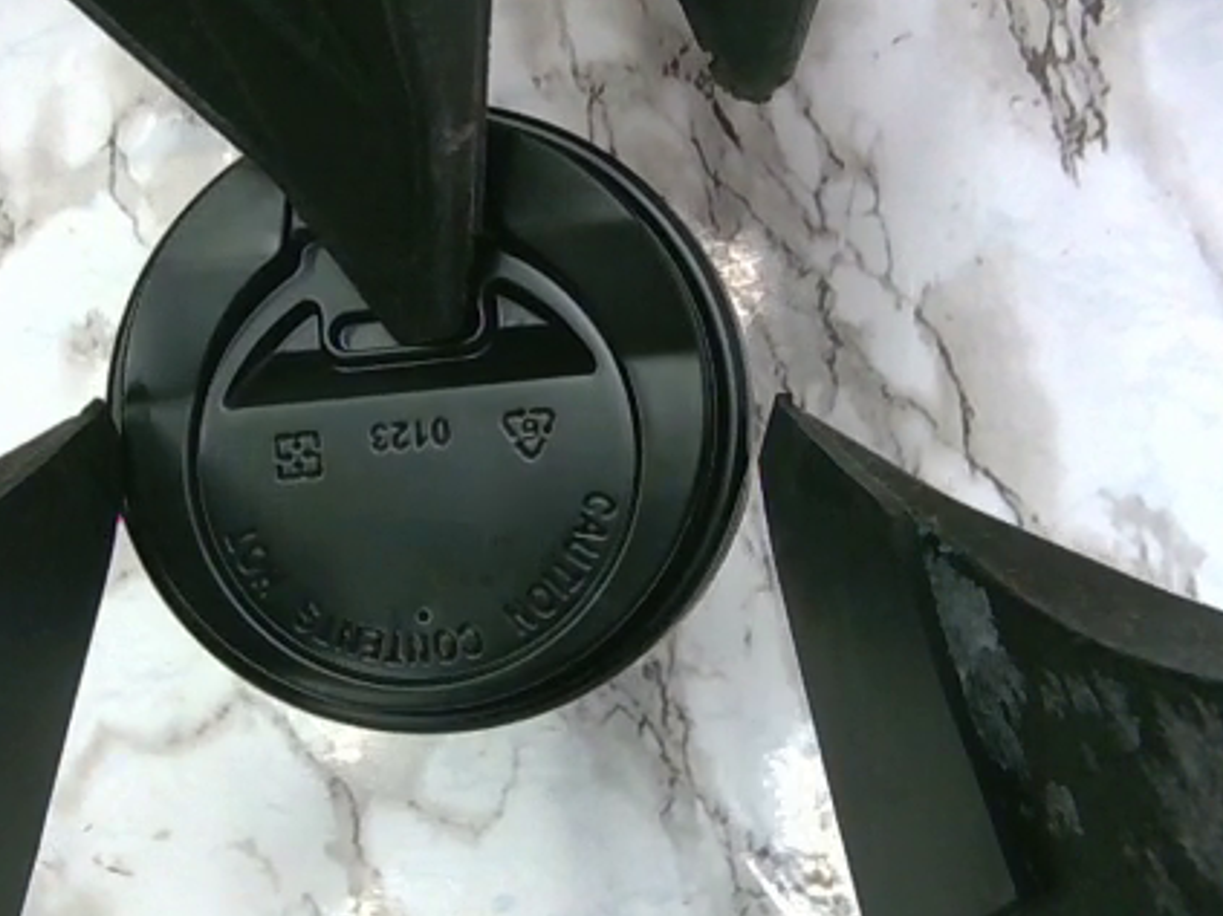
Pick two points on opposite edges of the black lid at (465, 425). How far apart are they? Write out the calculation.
Real span ≈ 8.3 cm
Endpoints: (128, 490), (741, 373)
Apparent span = √((741 - 128)² + (490 - 373)²) = 624 px
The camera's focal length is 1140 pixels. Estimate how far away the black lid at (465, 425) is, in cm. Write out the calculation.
Depth = focal length · real span / apparent span = 1140 · 8.3 / 624 = 15.2 cm
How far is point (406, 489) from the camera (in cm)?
14.7
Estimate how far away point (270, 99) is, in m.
0.133
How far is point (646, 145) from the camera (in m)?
0.271
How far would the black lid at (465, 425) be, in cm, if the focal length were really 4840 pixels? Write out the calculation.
Depth = focal length · real span / apparent span = 4840 · 8.3 / 624 = 64.4 cm
